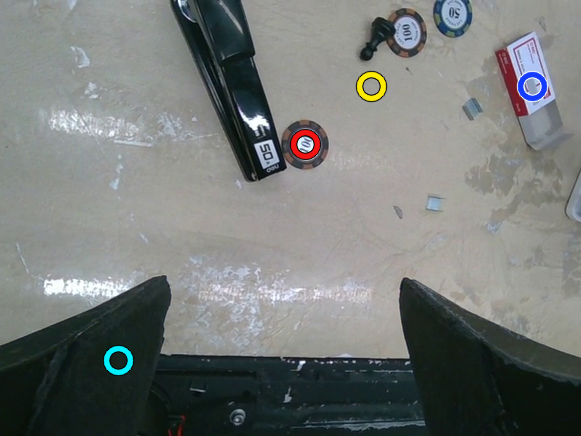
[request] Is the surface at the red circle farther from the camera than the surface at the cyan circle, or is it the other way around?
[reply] surface at the red circle
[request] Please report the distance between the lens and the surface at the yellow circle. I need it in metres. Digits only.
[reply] 0.331
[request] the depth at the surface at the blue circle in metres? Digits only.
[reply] 0.359
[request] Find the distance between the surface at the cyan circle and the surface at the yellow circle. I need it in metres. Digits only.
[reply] 0.294
